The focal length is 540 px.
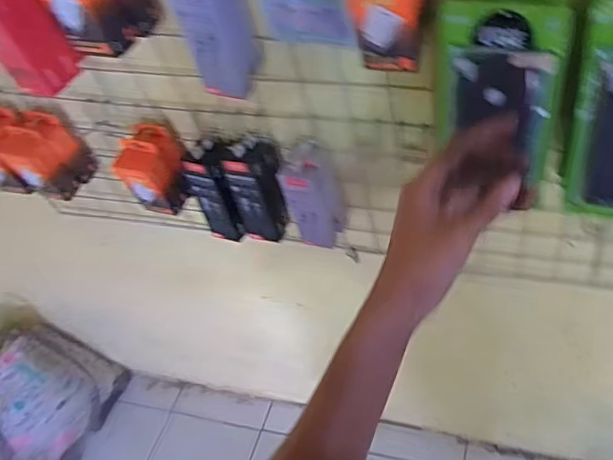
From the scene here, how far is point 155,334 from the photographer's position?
5.486 ft

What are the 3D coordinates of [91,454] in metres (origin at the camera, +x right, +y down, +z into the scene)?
(-0.575, 0.620, 1.678)

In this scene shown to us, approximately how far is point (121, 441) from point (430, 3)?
5.109 ft

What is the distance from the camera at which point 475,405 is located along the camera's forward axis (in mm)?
1298

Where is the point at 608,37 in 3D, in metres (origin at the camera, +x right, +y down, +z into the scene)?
(0.259, -0.166, 0.425)

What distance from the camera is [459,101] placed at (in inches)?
20.02

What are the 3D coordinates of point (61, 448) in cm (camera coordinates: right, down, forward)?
(-63.4, 58.3, 164.0)

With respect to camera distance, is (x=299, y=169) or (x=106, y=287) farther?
(x=106, y=287)

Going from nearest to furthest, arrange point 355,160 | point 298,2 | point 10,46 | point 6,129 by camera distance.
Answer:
point 298,2, point 10,46, point 355,160, point 6,129

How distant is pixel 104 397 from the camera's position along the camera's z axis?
5.507ft

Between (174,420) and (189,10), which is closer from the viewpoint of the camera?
(189,10)

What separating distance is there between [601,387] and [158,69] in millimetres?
1073

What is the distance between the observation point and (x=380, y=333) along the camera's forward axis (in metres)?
0.37

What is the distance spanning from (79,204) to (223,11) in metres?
0.59

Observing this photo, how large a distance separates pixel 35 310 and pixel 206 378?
1.617ft

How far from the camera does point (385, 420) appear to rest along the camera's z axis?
1.50 m

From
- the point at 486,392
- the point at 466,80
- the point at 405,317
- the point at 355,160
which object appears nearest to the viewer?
the point at 405,317

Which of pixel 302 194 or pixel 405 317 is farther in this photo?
pixel 302 194

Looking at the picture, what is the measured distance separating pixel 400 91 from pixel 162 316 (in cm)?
119.1

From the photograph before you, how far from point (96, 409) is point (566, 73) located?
62.48 inches

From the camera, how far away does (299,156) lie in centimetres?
72.5

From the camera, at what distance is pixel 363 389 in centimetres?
38.5

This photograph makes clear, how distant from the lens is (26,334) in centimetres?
148.9
